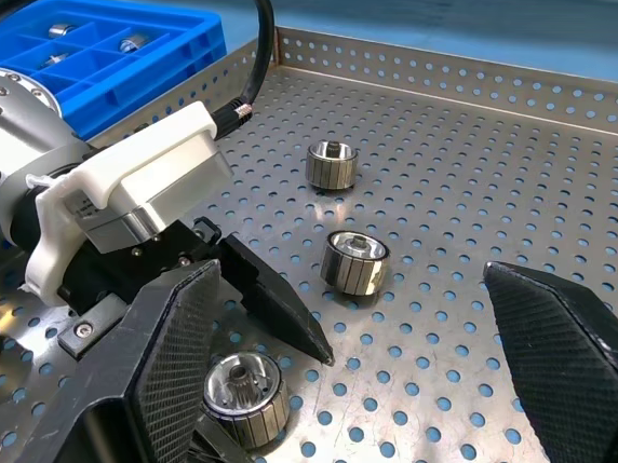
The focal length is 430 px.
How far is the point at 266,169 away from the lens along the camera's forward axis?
325 millimetres

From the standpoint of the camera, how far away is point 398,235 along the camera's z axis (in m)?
0.271

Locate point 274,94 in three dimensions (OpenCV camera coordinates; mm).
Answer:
(-33, -132, 408)

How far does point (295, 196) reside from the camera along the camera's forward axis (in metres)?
0.301

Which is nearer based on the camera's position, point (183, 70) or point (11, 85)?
point (11, 85)

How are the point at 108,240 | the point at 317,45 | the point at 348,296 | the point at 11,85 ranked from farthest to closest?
the point at 317,45 → the point at 348,296 → the point at 11,85 → the point at 108,240

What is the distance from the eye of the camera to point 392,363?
0.693 feet

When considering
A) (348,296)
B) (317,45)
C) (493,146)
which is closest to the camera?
(348,296)

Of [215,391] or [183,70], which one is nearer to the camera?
[215,391]

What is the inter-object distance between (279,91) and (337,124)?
83mm

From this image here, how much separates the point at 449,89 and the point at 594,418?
14.48 inches

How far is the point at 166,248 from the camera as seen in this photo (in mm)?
172

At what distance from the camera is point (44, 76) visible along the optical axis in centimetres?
37.8

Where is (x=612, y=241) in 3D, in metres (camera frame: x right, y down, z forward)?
(0.187, 0.006, 0.260)

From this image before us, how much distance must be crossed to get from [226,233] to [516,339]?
0.213m

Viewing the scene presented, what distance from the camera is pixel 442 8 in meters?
0.539

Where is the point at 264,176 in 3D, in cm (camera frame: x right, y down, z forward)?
(-3.4, -4.1, 32.0)

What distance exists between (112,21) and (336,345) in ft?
1.434

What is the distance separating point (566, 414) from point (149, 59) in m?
0.366

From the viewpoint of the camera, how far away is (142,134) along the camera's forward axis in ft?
0.394

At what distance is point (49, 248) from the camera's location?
0.144 m

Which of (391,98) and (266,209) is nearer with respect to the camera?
(266,209)
